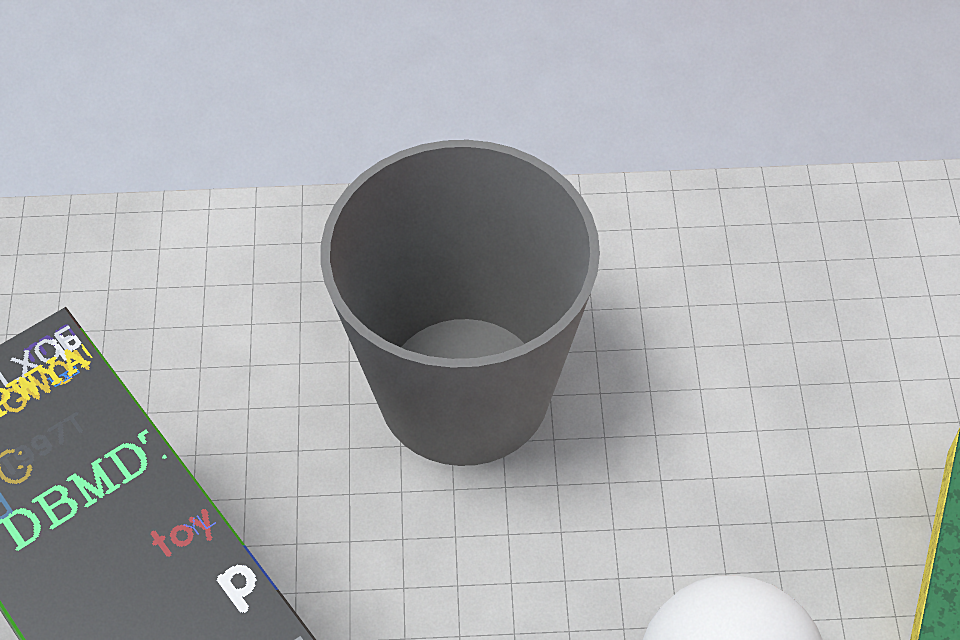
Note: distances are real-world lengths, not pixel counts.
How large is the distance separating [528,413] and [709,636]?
10.4 cm

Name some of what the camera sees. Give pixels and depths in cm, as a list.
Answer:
- cup (461, 291): 58.5 cm

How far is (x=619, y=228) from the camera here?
623 millimetres

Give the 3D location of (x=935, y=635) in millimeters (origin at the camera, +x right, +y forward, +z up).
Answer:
(139, 506, -97)

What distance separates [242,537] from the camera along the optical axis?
0.55 metres

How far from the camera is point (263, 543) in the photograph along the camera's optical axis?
1.814 feet

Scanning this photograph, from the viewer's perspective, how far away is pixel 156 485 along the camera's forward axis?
1.481 feet

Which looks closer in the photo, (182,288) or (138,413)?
(138,413)

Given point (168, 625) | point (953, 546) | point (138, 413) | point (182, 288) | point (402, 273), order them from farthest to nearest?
point (182, 288)
point (402, 273)
point (953, 546)
point (138, 413)
point (168, 625)

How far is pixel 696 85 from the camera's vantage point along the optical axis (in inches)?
68.29

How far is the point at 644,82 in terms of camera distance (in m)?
1.74

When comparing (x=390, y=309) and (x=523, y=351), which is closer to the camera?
(x=523, y=351)

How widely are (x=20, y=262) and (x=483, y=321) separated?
17.5 cm

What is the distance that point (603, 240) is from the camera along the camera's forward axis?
2.034 ft

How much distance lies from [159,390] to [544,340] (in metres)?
0.16

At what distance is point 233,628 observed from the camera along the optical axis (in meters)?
0.43

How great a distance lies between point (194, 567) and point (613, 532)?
0.549 ft

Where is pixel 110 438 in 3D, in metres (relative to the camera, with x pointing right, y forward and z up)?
(-0.103, 0.459, -0.033)
